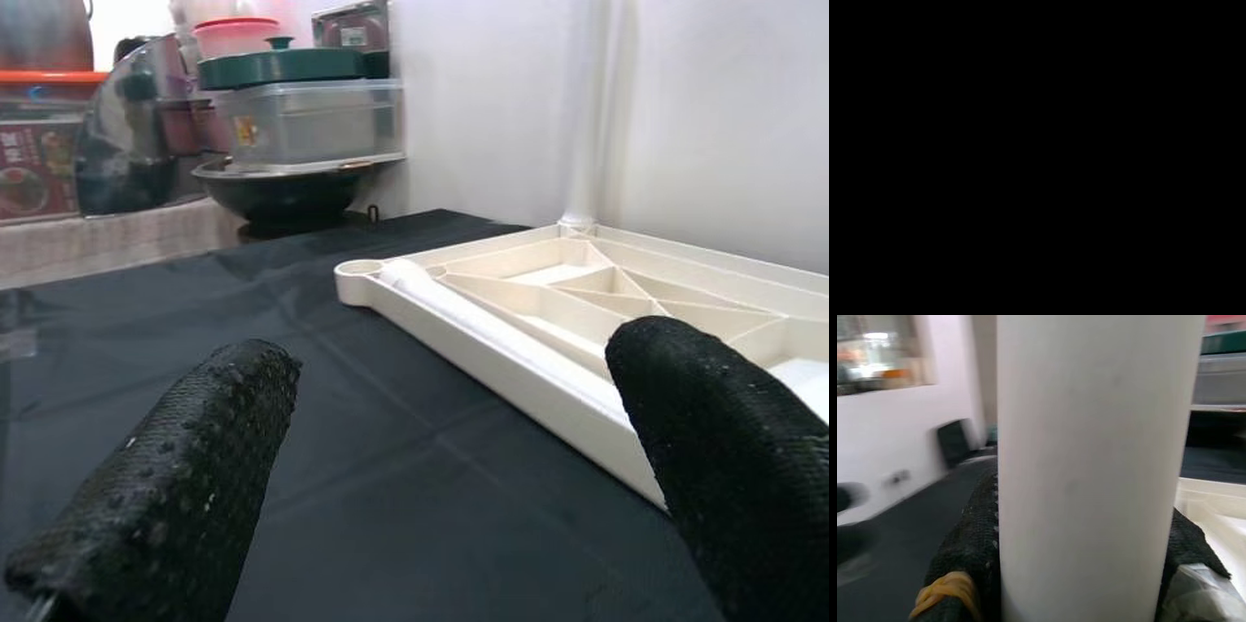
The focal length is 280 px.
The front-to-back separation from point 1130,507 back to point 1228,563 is 27.0cm.
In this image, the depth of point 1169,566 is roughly 6.2cm.
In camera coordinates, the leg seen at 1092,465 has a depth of 5.3cm.
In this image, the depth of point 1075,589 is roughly 5.4cm.
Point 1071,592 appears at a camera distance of 5.4cm.
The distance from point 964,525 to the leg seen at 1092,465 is 3.3cm.
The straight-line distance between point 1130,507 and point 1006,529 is 2.5cm.
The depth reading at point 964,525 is 6.5cm.
